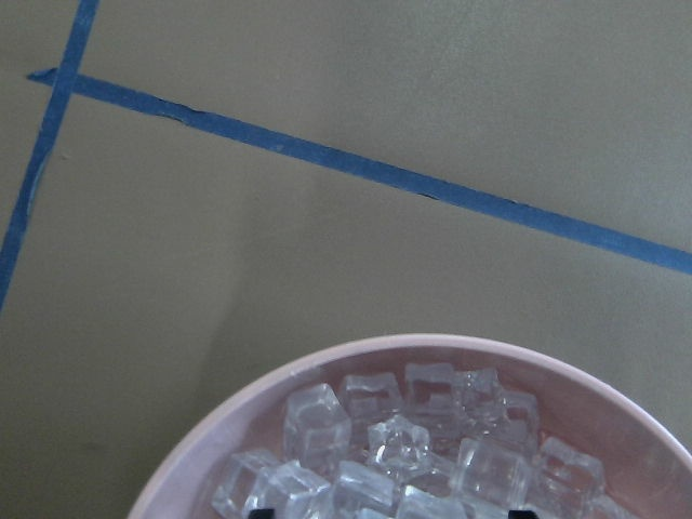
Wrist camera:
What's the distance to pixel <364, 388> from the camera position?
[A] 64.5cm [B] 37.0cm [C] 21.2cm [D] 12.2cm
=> C
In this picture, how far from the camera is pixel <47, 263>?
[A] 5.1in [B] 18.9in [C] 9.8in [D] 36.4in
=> C
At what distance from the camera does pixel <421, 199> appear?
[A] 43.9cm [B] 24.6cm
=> B
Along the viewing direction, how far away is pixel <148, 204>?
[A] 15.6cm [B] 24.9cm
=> B
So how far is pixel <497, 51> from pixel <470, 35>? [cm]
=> 1.6cm
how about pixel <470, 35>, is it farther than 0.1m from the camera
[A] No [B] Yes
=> B
